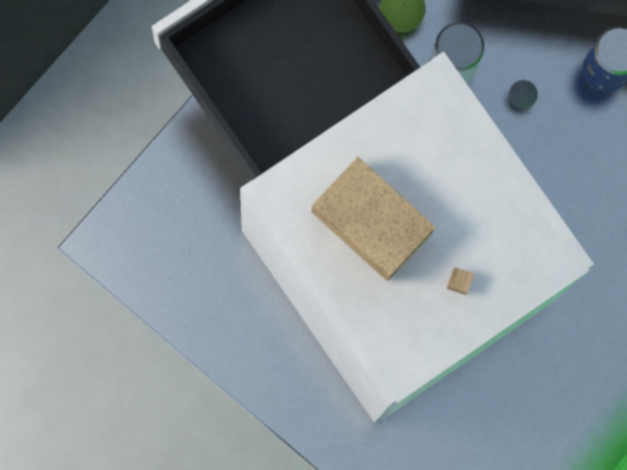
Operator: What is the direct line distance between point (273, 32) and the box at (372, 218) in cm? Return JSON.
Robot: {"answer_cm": 33}
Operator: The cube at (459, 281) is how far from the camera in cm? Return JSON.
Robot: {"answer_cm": 273}
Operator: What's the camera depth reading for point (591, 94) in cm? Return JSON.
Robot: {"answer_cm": 316}
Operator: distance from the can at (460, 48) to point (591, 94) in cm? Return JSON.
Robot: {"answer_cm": 23}
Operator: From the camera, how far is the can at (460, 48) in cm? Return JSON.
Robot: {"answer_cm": 304}
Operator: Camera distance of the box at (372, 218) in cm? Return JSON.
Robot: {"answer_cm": 270}
